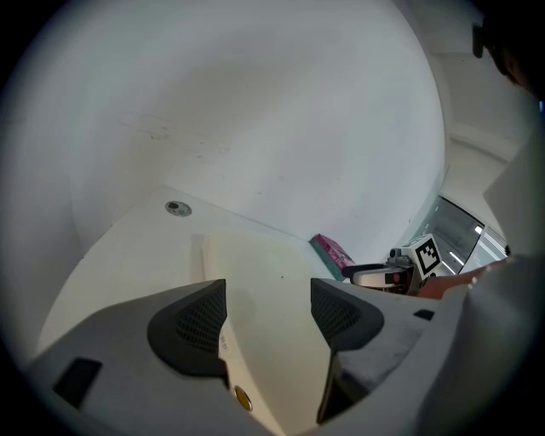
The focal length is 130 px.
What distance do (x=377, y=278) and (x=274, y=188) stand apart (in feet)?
1.244

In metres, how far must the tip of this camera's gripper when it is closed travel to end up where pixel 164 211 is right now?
0.315

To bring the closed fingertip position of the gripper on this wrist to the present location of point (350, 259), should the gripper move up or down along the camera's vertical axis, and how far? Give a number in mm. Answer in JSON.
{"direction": "down", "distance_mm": 147}

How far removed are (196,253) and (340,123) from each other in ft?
1.914

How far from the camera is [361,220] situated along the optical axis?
69.1 cm

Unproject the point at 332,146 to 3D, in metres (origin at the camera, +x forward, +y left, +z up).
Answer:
(0.410, -0.215, 0.259)

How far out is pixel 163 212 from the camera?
25.3 cm

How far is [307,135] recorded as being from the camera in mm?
369

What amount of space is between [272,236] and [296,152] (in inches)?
12.12

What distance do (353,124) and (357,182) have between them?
25.6 centimetres

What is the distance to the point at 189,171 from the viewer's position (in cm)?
32.7

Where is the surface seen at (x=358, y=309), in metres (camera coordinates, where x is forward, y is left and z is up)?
(0.044, -0.038, -0.041)

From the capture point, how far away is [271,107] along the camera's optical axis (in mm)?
299

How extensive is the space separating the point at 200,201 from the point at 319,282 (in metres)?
0.401

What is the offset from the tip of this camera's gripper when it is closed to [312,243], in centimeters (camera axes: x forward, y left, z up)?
(50.5, -18.7, -7.6)

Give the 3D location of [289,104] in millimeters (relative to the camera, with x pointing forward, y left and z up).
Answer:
(304, -48, 335)

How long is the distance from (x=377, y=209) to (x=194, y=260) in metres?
0.956

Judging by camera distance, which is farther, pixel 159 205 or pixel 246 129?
pixel 246 129

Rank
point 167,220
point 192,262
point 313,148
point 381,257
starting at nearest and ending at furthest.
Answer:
1. point 192,262
2. point 167,220
3. point 313,148
4. point 381,257

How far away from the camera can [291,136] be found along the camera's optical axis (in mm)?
359

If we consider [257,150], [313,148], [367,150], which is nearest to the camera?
[257,150]

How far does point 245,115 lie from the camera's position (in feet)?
0.966

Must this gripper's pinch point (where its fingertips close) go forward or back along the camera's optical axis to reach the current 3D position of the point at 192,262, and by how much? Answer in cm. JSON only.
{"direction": "forward", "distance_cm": 10.3}

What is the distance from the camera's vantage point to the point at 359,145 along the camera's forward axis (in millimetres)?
431

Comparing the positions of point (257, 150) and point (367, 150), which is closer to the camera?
point (257, 150)

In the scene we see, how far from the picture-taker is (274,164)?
0.394 meters

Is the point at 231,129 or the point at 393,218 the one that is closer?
the point at 231,129
